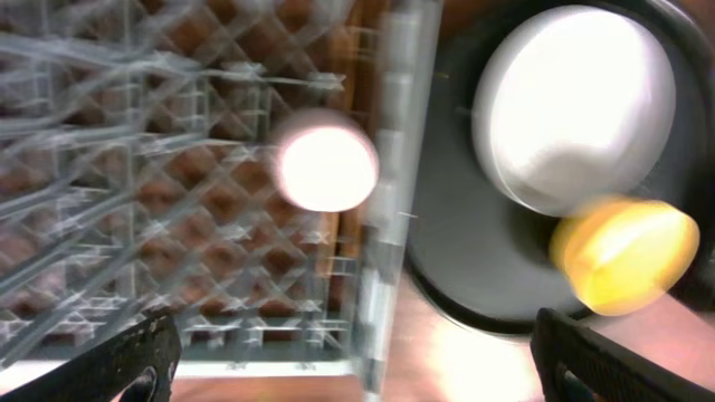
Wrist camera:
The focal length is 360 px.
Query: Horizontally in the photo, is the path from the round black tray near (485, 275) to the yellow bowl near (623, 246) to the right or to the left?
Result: right
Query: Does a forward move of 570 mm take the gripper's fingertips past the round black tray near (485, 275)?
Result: yes
